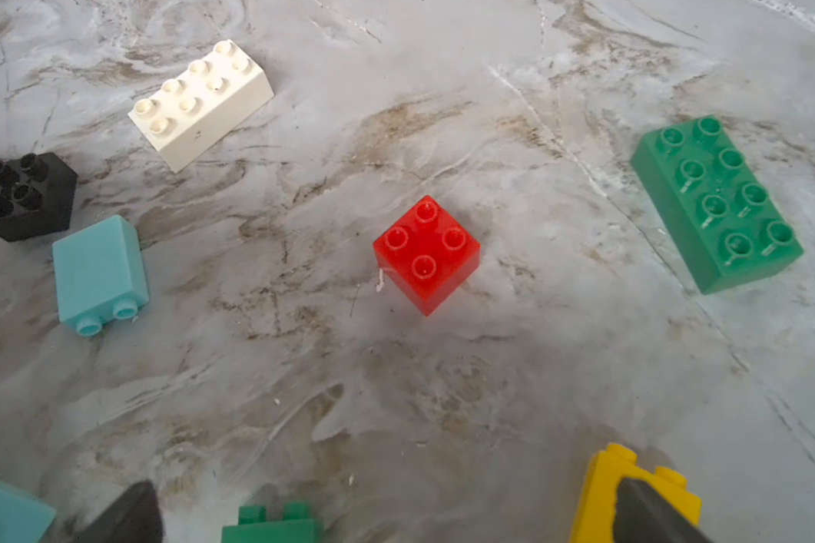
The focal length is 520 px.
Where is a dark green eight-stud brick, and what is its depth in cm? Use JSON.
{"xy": [717, 204], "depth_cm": 20.0}
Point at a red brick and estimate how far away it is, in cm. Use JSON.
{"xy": [425, 251], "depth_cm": 20.7}
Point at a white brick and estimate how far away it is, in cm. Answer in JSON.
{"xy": [203, 104], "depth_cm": 25.5}
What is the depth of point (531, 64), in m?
0.268
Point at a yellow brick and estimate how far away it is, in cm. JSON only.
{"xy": [593, 521], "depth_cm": 16.3}
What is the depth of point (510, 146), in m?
0.247
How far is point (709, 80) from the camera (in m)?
0.251
